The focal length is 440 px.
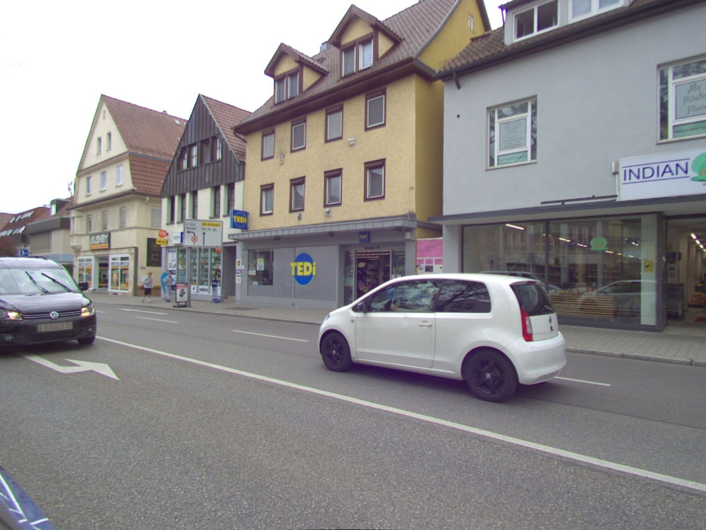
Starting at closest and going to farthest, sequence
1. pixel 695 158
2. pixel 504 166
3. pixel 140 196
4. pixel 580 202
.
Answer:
pixel 695 158 → pixel 580 202 → pixel 504 166 → pixel 140 196

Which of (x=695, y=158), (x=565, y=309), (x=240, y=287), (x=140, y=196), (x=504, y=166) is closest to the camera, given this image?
(x=565, y=309)

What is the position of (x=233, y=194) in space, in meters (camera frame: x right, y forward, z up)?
(-6.58, 24.13, 3.75)

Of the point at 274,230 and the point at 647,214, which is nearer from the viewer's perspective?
the point at 647,214

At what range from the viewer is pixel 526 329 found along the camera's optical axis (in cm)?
469

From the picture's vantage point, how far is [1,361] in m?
7.37

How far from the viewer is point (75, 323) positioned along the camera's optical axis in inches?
361

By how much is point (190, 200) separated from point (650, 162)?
2310 centimetres

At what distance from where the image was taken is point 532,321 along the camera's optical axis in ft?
15.4

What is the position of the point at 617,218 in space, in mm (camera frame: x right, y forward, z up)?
(8004, 13343, 1356)

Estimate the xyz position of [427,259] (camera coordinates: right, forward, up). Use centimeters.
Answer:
(257, 1524, 20)

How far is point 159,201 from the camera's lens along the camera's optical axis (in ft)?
105

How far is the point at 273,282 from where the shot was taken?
21.2m

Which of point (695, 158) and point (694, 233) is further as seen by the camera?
point (694, 233)

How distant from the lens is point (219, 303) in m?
23.4

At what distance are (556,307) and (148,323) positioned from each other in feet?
40.1

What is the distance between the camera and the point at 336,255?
1803 cm

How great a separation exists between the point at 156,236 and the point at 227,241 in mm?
11498

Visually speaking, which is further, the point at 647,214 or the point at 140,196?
the point at 140,196

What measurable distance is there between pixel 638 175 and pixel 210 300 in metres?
20.5

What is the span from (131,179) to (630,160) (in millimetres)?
30393

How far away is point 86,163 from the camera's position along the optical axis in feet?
123

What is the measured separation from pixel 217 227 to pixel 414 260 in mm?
10097
